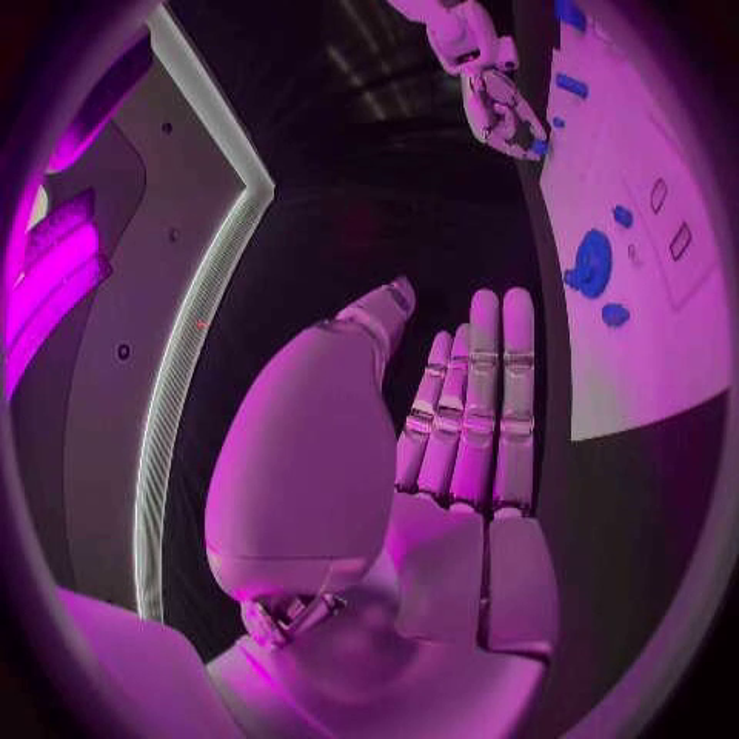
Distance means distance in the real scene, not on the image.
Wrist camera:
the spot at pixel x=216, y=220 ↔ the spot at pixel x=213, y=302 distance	554 mm.
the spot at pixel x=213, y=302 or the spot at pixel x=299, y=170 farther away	The spot at pixel x=299, y=170.
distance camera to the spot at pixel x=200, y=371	1002 mm.
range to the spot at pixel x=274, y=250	1137 mm.
